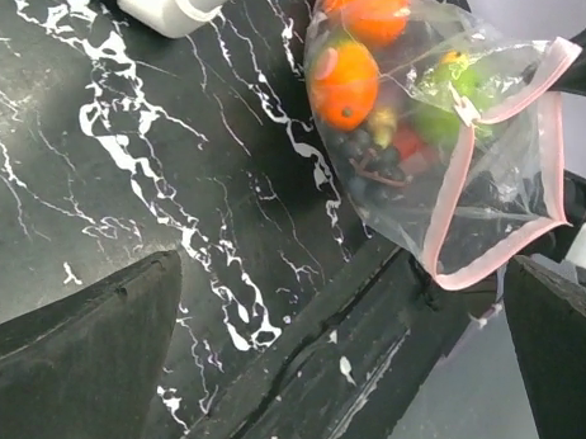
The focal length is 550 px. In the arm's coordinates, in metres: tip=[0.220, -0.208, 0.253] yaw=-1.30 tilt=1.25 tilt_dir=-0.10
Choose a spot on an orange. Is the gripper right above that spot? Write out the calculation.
Orange: pixel (344, 74)
Where the gripper would land: (35, 287)
Offset right in the picture ≈ 0.169 m
Offset up in the picture ≈ 0.161 m
Picture right, in the arm's axes = (cos(yaw), sin(yaw)) = (cos(-1.30), sin(-1.30)) = (0.267, -0.964)
Picture up, in the arm's axes = (-sin(yaw), cos(yaw)) = (0.964, 0.267)
Move = offset right × picture right + offset up × picture up = 0.169 × (0.267, -0.964) + 0.161 × (0.964, 0.267) = (0.200, -0.120) m
Goal = tip + move = (0.220, -0.208) + (0.200, -0.120) = (0.420, -0.328) m
Distance to move = √(0.200² + (-0.120)²) = 0.233 m
Lined up (within 0.02 m)? 0.233 ≥ 0.02, so no
